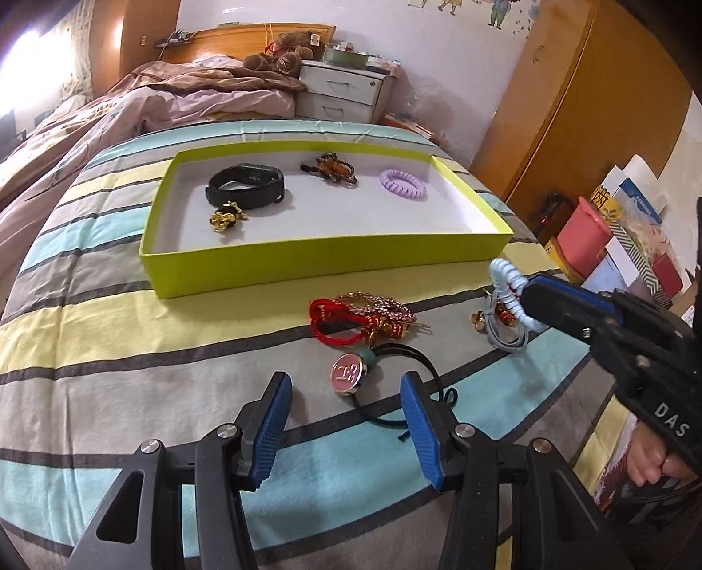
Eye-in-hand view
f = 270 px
hey which is further back, the point at [361, 362] or the point at [348, 159] The point at [348, 159]
Is the point at [277, 194] less than 40 cm out from the lens? Yes
Camera-to-point at [164, 285] range? 12.5 cm
Does the camera see the point at [310, 339] from a shorter distance than the point at [224, 445]? No
Straight-line distance, the point at [164, 285] to the point at [361, 362]? 11.4 cm
How far away does the point at [333, 107] sit from the point where this was shot? 110.7 cm
Between the point at [277, 194] and the point at [224, 445], what's the distance? 18.4 cm
